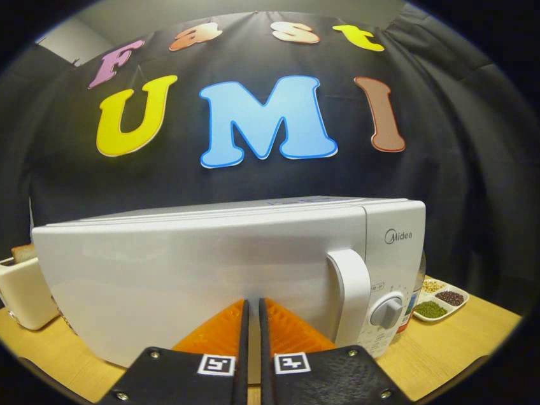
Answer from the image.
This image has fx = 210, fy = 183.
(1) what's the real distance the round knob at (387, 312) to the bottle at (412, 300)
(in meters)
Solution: 0.093 meters
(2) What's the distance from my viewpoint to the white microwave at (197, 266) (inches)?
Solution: 5.2 inches
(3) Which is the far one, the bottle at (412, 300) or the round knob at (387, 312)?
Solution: the bottle
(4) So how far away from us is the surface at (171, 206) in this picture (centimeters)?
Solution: 49.1 centimeters
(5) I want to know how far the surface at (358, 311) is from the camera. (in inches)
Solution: 4.5 inches
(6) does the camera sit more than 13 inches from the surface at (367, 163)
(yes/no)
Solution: yes
